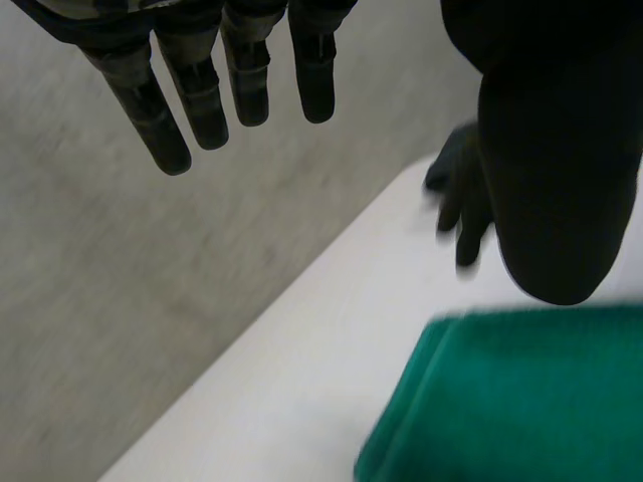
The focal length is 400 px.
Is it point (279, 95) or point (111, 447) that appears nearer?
point (111, 447)

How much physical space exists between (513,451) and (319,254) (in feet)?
1.92

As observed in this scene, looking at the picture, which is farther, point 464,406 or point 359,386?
point 359,386

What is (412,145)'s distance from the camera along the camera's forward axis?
96.9 centimetres

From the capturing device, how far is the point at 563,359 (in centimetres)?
26.2

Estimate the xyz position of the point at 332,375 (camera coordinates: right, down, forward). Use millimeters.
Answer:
(10, 136, 410)

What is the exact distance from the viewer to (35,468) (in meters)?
0.52

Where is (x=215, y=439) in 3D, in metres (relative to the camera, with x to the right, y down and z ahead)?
(-0.121, 0.221, 0.444)

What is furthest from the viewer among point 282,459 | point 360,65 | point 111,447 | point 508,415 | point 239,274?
point 360,65

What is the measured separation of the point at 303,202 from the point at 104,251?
0.36m

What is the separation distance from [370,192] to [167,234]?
0.44m

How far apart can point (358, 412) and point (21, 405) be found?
0.47 meters

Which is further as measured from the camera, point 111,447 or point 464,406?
point 111,447

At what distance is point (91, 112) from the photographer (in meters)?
0.59

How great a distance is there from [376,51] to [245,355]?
748 mm

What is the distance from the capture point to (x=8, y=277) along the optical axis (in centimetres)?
52.3

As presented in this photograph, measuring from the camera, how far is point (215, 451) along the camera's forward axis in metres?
0.42

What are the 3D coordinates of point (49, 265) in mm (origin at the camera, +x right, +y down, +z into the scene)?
(-383, 30, 549)

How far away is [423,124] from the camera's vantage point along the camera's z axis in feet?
3.28

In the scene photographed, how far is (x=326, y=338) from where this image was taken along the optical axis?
1.570 feet

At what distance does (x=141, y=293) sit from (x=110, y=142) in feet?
0.78

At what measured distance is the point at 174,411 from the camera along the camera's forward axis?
580mm

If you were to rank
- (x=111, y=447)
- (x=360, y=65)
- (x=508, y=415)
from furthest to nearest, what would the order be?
1. (x=360, y=65)
2. (x=111, y=447)
3. (x=508, y=415)
